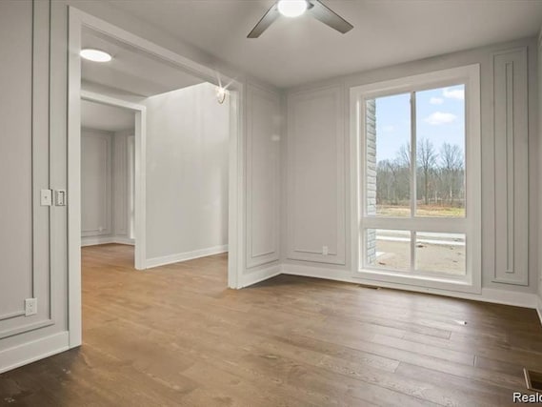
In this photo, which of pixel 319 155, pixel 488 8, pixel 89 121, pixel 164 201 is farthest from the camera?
pixel 89 121

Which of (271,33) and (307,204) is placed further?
(307,204)

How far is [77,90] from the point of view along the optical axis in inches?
99.3

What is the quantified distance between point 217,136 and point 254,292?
12.7 feet

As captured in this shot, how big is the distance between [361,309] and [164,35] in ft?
10.7

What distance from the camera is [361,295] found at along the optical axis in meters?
3.85

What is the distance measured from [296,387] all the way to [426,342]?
46.9 inches

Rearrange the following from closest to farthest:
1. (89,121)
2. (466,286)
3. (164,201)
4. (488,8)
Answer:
(488,8) < (466,286) < (164,201) < (89,121)

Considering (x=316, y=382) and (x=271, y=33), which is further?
(x=271, y=33)

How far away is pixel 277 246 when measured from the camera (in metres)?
4.95

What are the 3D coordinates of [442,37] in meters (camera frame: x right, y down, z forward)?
(1.69, -1.64, 3.39)

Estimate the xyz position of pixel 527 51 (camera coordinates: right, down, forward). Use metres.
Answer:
(2.52, -1.49, 3.37)

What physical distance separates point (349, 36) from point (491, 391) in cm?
308

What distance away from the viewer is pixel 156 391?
6.31 ft

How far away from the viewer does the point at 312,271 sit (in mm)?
4750

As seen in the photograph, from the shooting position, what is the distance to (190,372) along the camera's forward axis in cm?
214

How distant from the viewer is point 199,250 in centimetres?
642

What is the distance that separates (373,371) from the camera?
215 centimetres

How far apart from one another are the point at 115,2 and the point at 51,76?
2.85ft

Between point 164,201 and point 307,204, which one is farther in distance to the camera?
point 164,201

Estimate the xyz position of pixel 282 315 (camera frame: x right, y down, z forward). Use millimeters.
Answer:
(106, 1047, 3179)

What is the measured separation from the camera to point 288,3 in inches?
92.8

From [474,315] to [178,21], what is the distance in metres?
3.79
